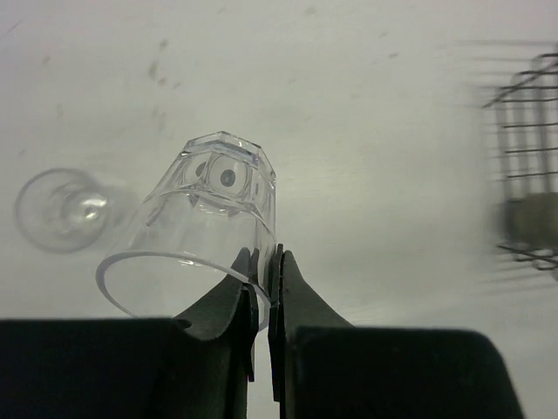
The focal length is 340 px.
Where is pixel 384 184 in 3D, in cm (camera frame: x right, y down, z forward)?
(11.8, -3.3, 40.3)

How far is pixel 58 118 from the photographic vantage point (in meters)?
0.322

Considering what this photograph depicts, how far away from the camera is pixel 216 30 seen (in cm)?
36.4

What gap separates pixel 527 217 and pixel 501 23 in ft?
0.898

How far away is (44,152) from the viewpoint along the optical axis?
1.044ft

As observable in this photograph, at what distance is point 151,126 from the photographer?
343 mm

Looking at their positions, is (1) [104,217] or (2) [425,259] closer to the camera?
(1) [104,217]

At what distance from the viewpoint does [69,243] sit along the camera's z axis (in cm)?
32.0

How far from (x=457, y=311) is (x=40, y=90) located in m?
0.518

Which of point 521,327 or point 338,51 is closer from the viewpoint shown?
point 338,51

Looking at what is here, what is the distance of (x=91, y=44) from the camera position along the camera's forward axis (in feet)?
1.091

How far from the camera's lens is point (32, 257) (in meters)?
0.312

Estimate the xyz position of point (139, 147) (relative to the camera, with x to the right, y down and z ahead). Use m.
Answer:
(-0.146, -0.065, 0.339)

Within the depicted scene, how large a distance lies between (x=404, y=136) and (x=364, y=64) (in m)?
0.099

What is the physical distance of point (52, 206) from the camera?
31.8 centimetres

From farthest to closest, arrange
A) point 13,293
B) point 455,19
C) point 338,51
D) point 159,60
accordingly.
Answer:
1. point 455,19
2. point 338,51
3. point 159,60
4. point 13,293

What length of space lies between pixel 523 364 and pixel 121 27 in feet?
2.050

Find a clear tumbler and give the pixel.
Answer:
(209, 218)
